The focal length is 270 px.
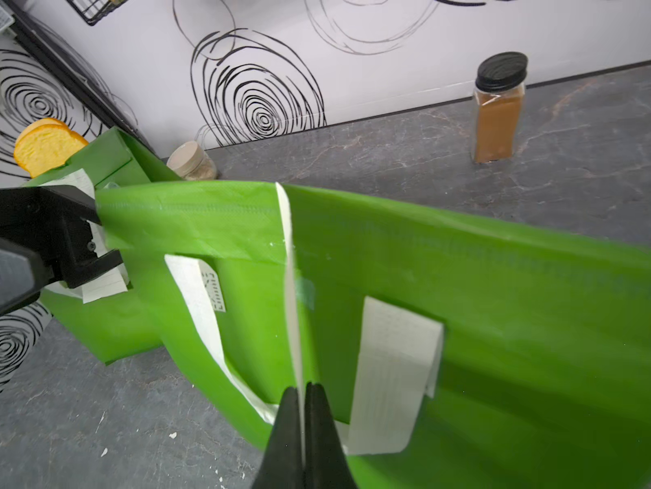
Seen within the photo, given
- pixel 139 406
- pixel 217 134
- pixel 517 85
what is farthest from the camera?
pixel 217 134

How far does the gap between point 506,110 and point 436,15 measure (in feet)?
0.615

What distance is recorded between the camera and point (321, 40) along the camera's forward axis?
45.1 cm

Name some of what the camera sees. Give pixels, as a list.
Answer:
- long white lined paper receipt (110, 287)

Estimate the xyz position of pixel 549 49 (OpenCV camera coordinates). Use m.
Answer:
(0.297, -0.243, 0.392)

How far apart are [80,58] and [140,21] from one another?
248 millimetres

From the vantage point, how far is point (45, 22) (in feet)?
1.792

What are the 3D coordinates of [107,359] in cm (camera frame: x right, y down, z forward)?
(-32.2, 15.8, 37.6)

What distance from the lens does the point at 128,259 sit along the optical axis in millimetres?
162

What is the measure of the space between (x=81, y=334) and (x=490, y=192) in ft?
1.815

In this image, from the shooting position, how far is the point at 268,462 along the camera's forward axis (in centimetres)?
6.2

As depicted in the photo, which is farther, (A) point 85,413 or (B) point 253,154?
(B) point 253,154

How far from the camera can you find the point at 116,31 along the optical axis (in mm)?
526

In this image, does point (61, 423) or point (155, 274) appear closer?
point (155, 274)

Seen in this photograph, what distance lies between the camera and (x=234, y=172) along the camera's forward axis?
570mm

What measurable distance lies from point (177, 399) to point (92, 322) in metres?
0.146

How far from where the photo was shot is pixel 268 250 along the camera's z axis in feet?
0.393

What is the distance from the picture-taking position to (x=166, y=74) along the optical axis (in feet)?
1.899
